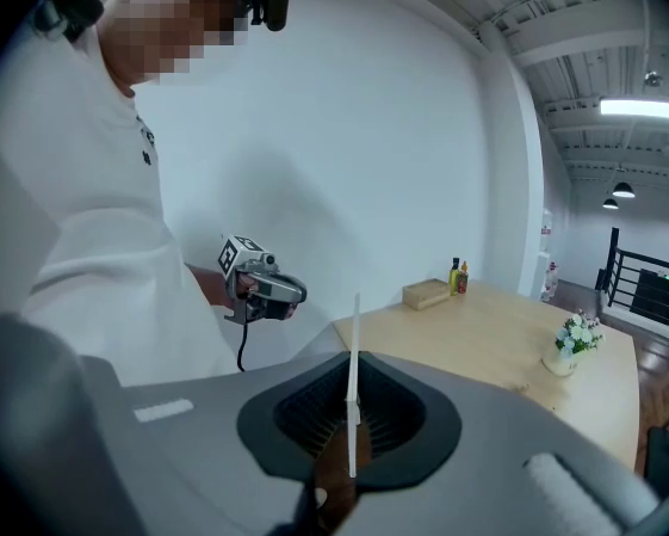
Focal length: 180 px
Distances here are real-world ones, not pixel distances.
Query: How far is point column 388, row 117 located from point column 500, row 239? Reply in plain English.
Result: From point column 388, row 117 to point column 500, row 239 it is 1187 mm.
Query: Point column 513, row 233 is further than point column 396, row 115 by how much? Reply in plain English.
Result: From the camera, point column 513, row 233 is more distant than point column 396, row 115 by 283 mm.
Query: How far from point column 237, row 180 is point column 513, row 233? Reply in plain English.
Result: The actual distance between point column 513, row 233 and point column 237, row 180 is close to 1658 mm.
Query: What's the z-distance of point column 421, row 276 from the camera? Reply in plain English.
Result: The camera sees point column 421, row 276 at a depth of 880 mm.
